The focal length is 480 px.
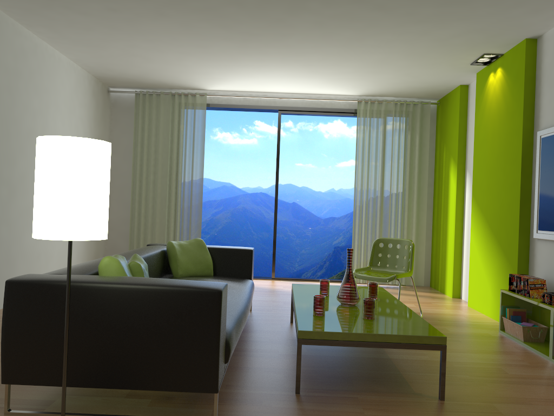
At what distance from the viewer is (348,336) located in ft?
8.56

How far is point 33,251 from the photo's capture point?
489 centimetres

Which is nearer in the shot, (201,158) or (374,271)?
(374,271)

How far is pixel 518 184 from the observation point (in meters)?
4.36

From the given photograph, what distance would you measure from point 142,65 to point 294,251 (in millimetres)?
8171

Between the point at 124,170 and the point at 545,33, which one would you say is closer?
the point at 545,33

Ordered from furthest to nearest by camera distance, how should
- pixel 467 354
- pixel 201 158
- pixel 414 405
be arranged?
pixel 201 158
pixel 467 354
pixel 414 405

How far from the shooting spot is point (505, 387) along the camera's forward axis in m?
2.84

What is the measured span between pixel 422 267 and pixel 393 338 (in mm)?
4299

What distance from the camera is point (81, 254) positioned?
19.9 ft

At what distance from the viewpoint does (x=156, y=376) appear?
2198 mm

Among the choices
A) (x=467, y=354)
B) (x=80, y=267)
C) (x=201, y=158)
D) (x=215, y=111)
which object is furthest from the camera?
(x=215, y=111)

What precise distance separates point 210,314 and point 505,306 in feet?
10.2

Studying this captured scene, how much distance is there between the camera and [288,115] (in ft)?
42.9

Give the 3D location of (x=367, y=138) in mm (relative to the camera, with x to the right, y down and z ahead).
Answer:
(1263, -962, 6689)

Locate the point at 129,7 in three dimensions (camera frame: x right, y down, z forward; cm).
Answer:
(-124, -167, 401)

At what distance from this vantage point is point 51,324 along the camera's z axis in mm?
2195

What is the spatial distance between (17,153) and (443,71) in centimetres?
455

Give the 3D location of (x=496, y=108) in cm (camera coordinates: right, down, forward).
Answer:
(223, -102, 489)

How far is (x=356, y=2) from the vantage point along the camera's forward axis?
3.75 m

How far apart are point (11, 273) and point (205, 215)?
831 centimetres

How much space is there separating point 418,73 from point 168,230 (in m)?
3.87

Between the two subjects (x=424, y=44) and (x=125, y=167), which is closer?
(x=424, y=44)
